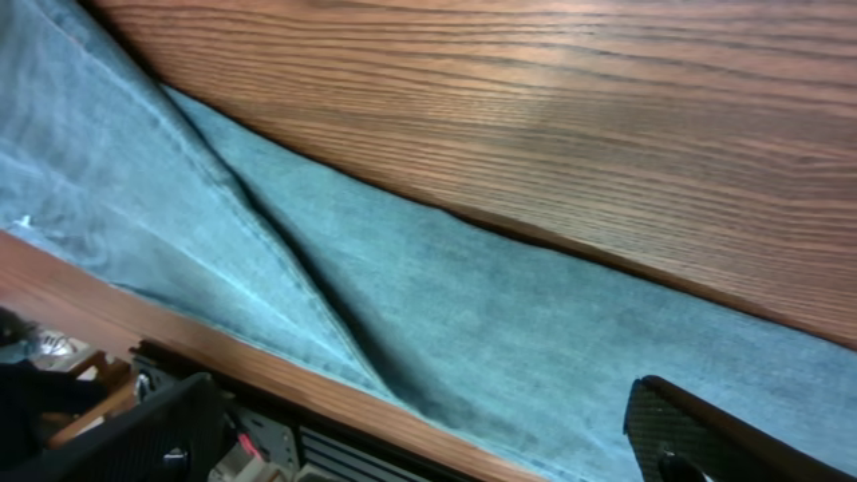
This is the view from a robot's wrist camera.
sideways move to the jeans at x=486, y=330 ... Right by 1.6 in
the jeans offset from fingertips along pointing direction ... 6.7 in
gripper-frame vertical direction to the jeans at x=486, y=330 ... Down
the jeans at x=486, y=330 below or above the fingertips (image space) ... Above
